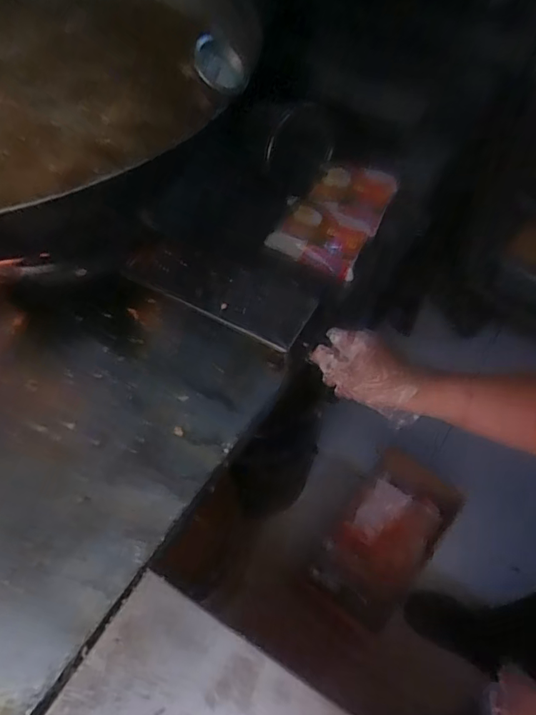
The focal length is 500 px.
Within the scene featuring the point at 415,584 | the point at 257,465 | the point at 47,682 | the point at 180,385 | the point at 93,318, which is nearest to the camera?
the point at 47,682

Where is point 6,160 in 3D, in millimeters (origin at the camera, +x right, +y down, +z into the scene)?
(-239, -180, 458)

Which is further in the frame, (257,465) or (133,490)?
(257,465)

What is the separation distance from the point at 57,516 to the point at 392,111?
0.830 meters

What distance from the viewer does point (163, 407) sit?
62.3 centimetres

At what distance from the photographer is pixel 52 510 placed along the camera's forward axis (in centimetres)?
54.5

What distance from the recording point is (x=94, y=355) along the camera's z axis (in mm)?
673

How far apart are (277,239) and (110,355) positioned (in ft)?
0.964

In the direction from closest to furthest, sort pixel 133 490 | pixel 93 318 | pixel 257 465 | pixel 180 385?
pixel 133 490 < pixel 180 385 < pixel 93 318 < pixel 257 465

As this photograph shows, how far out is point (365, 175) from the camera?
2.626 feet

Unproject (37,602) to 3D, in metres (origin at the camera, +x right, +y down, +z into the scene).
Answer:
(-0.227, 0.241, 0.492)

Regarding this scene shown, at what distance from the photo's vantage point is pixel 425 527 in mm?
1262

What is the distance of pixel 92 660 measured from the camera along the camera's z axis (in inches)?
18.18

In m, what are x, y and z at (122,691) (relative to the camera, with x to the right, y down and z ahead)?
(-0.130, 0.299, 0.447)

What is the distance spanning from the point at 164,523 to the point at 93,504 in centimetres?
8.3

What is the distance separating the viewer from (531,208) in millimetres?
1268

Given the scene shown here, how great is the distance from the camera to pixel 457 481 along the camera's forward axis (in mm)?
1202

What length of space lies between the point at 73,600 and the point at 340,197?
2.140 ft

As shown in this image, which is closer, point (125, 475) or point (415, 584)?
point (125, 475)

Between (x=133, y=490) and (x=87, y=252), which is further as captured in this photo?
(x=87, y=252)

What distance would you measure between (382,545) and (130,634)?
917mm

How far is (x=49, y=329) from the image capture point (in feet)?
2.289

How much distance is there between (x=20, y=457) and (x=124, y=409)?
127 millimetres
